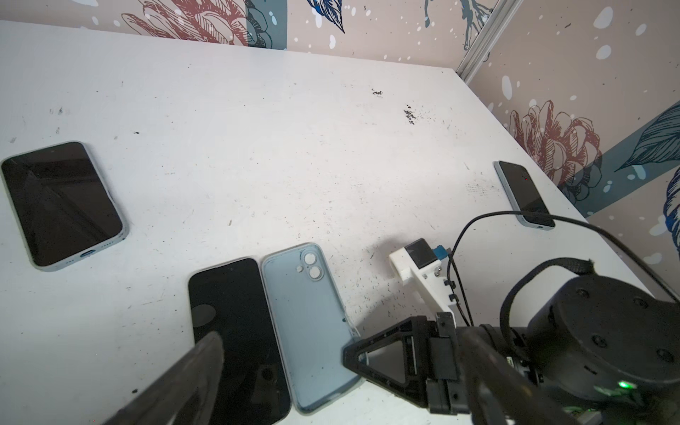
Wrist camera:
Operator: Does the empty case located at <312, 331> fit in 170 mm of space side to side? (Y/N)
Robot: Y
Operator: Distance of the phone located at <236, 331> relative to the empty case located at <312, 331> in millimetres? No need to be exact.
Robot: 77 mm
